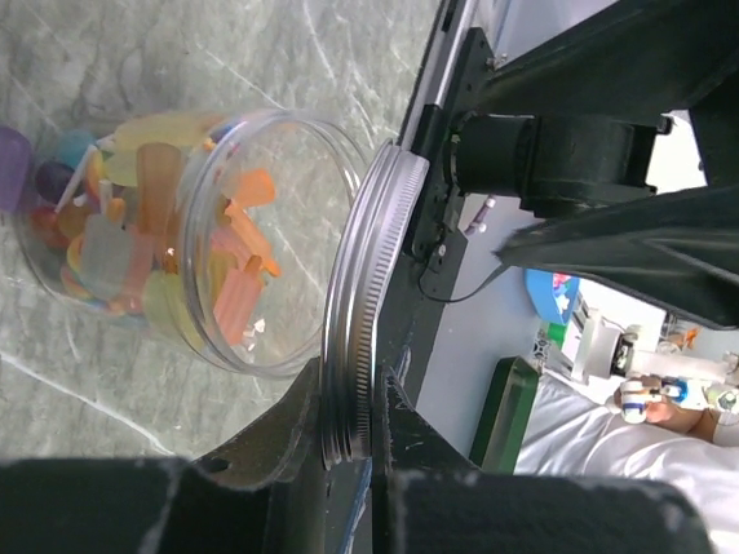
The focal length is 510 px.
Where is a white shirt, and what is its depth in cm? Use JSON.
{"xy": [734, 481], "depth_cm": 90.7}
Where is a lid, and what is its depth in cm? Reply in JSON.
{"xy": [386, 196], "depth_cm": 11.1}
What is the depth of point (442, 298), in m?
0.47
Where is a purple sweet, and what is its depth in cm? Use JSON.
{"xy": [3, 151], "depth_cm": 16.8}
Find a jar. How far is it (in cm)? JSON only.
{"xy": [186, 226], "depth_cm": 14.9}
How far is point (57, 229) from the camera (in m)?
0.17
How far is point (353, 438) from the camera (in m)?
0.11
